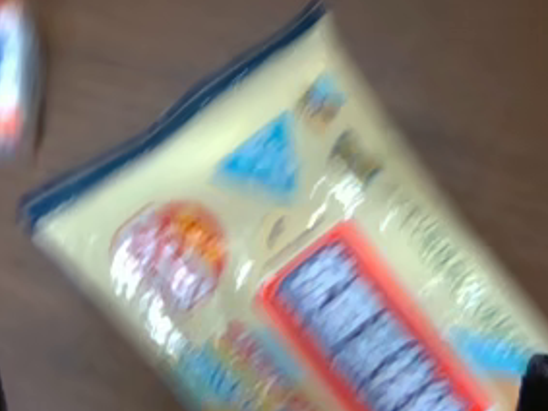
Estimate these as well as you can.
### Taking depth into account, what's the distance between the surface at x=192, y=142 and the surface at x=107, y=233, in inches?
Approx. 1.8 in

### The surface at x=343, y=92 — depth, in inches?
Approx. 10.1 in

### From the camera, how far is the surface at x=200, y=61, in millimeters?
Approx. 255 mm

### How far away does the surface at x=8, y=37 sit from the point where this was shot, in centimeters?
Approx. 22.0 cm

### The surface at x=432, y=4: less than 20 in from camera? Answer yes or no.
Yes

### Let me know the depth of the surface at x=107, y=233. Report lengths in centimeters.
Approx. 22.4 cm

